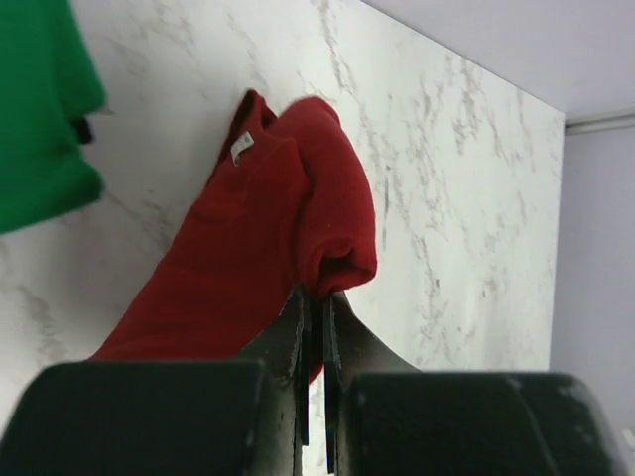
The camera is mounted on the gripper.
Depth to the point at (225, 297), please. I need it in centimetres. 18.2 centimetres
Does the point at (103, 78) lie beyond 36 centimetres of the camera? no
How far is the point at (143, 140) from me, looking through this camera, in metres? 0.291 metres
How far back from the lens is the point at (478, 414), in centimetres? 3.1 centimetres
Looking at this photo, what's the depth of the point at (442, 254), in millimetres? 536 millimetres
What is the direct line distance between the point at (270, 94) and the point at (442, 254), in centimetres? 31.8 centimetres
